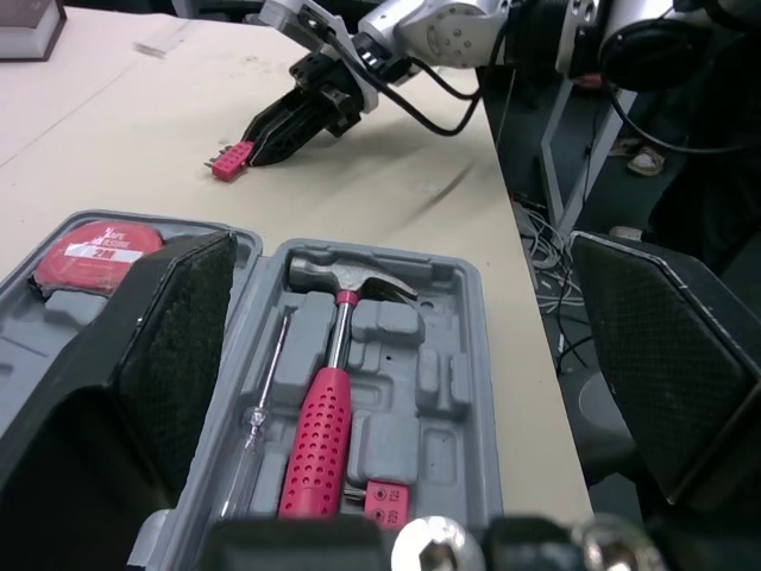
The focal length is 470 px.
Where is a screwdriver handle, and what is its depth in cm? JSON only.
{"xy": [313, 487], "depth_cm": 17.6}
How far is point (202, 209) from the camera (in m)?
0.345
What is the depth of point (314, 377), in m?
0.223
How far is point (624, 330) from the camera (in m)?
0.078
